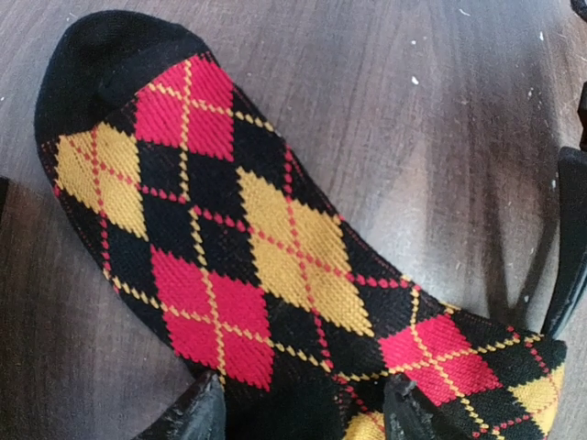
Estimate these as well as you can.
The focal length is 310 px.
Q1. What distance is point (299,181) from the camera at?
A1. Around 0.10 meters.

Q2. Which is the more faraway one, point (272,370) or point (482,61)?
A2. It's point (482,61).

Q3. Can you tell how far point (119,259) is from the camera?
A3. It's roughly 0.09 meters from the lens.

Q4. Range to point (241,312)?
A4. It's 0.09 meters away.

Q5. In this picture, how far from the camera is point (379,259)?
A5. Estimated at 0.10 meters.

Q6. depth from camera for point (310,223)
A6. Somewhere near 0.10 meters.

